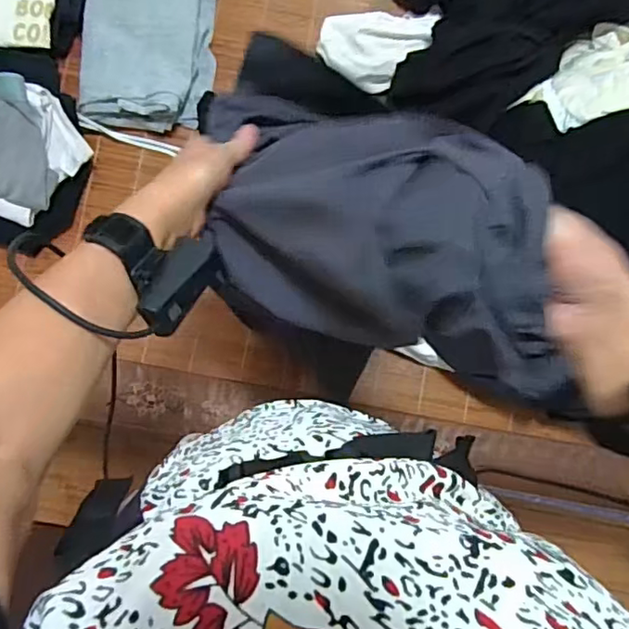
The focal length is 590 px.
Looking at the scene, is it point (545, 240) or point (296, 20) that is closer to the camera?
point (545, 240)

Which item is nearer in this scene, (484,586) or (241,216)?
(484,586)

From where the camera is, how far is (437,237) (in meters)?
0.328

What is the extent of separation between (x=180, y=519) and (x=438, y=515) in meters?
0.121

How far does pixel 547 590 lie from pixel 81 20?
0.952 m

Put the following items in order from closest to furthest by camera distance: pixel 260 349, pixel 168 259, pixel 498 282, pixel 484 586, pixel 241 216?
pixel 484 586 → pixel 498 282 → pixel 168 259 → pixel 241 216 → pixel 260 349

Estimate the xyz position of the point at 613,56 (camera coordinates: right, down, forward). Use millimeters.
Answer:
(386, -334, 794)

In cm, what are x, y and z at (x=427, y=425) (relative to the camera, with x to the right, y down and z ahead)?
(16.6, 16.6, 88.0)

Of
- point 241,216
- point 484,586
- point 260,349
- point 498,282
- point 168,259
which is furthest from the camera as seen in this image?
point 260,349

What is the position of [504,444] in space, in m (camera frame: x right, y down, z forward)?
(0.283, 0.198, 0.895)

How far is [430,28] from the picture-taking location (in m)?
0.876

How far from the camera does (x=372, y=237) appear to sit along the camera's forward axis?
0.348 meters

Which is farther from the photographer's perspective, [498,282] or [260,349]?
[260,349]

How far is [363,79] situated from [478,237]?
671mm

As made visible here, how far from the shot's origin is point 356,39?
89.8 centimetres

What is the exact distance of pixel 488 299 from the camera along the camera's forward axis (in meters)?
0.334

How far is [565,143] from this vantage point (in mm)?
787

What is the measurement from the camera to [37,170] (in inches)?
31.54

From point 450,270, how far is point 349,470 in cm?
12.0

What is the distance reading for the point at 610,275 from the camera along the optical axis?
0.348 m

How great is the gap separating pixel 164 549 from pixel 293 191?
0.840ft

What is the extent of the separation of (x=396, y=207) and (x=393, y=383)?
1.933 ft

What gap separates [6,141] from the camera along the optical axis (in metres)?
0.790
